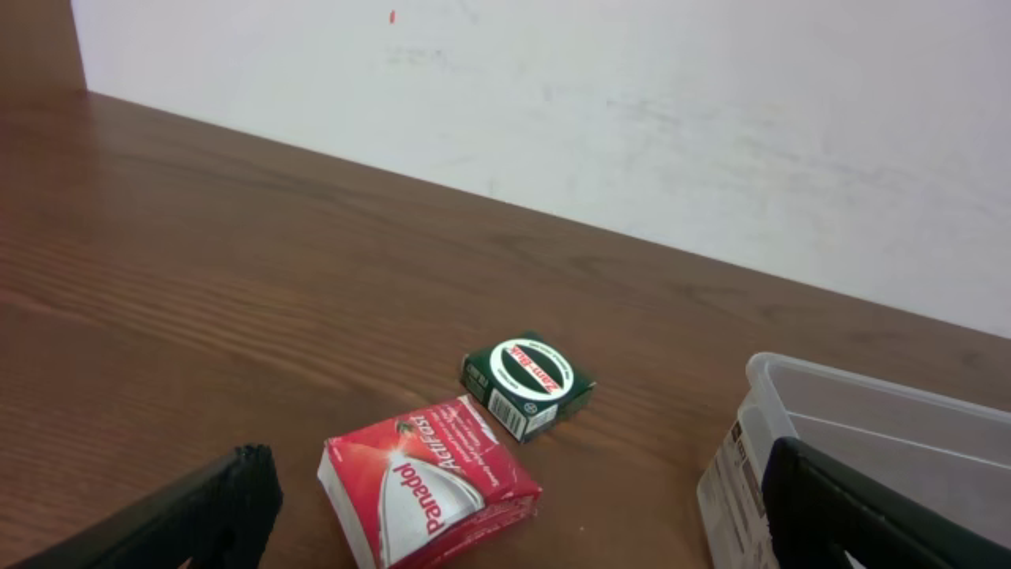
Is the green box at pixel 522,378 more than 110 mm wide from edge to edge? Reply YES or NO.
NO.
Which vertical direction in the frame gets the green box at pixel 522,378 over to the red box at pixel 430,487?
Down.
